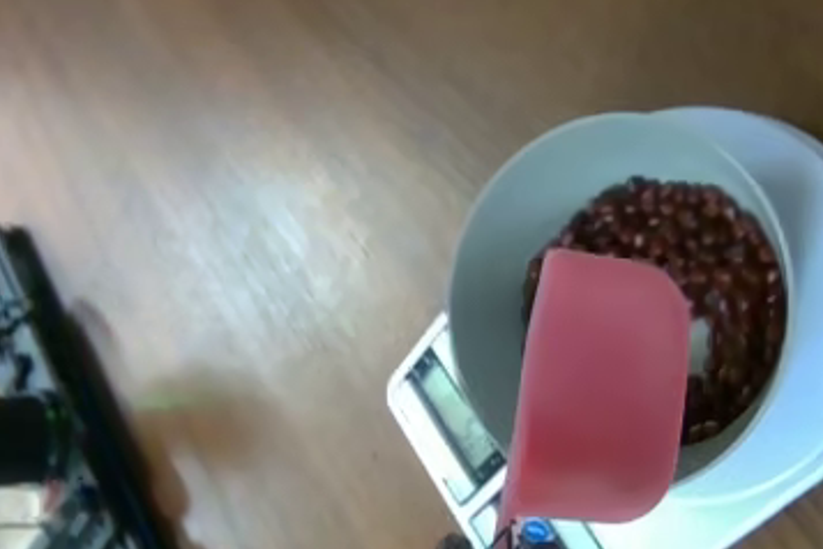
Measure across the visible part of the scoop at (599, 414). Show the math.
Actual span ≈ 4.4 cm
Endpoints: (584, 520), (621, 260)
Apparent span = √((621 − 584)² + (520 − 260)²) = 263 px
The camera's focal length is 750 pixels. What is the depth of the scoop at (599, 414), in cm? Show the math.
Distance = focal length × actual span / apparent span = 750 × 4.4 / 263 = 12.5 cm
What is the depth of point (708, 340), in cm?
25.5
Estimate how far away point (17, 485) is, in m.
0.505
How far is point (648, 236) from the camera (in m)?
0.265
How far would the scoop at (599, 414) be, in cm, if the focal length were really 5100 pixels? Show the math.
Distance = focal length × actual span / apparent span = 5100 × 4.4 / 263 = 85.3 cm
